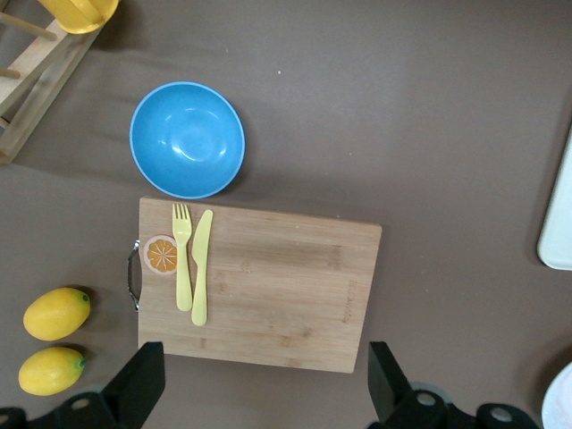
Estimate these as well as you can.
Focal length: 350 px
Input: The gripper tips — how far from the yellow fork seen at (x=182, y=259)?
Output: 0.339 metres, roughly.
Input: If the hand keeps moving straight where it points, how far until the fingertips are level with the blue bowl seen at (x=188, y=138)?
Output: Still 0.290 metres.
Input: Compute the x-y correction (tool frame, no approach) needed to point the gripper at the blue bowl seen at (x=188, y=138).
Output: Translate 0.119 metres to the left and 0.139 metres up.
